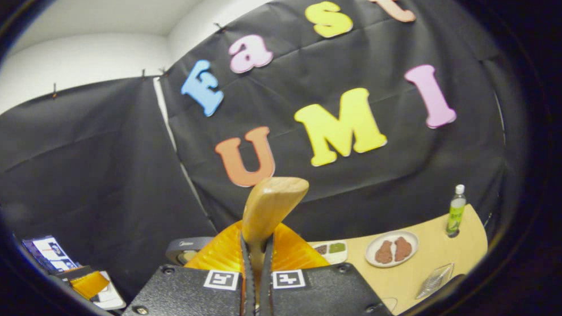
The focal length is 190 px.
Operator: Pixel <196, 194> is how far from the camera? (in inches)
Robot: 39 inches
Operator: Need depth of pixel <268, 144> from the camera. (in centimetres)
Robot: 90 centimetres
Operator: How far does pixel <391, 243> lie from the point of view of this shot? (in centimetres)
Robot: 53 centimetres
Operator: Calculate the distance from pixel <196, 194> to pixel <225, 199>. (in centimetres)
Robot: 19 centimetres
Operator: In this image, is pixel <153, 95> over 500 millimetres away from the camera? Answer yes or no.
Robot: yes
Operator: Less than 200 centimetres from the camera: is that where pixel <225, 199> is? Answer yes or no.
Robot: yes
